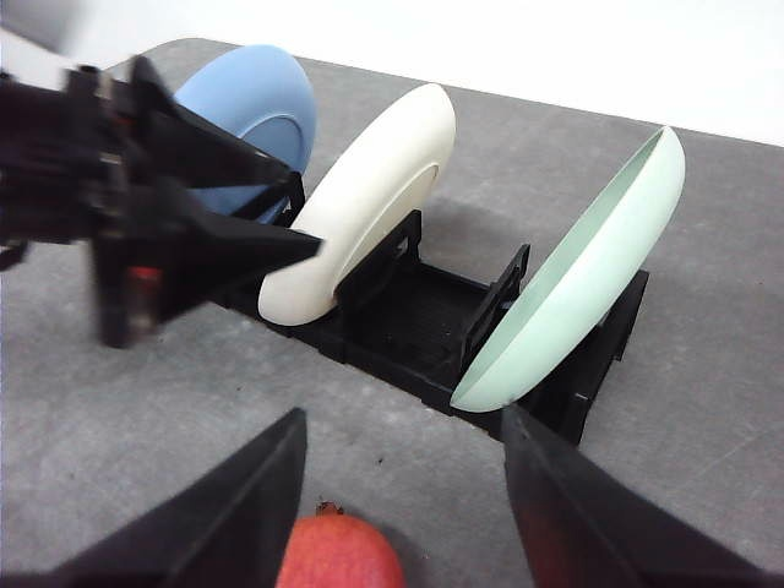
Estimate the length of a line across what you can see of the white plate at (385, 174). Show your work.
Actual size: about 18.4 cm
Opposite edges: (264, 316), (449, 100)
Apparent size = sqrt((449 - 264)^2 + (316 - 100)^2) = 284 px
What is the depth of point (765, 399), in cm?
38.5
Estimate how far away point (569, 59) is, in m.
0.689
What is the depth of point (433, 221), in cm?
55.7
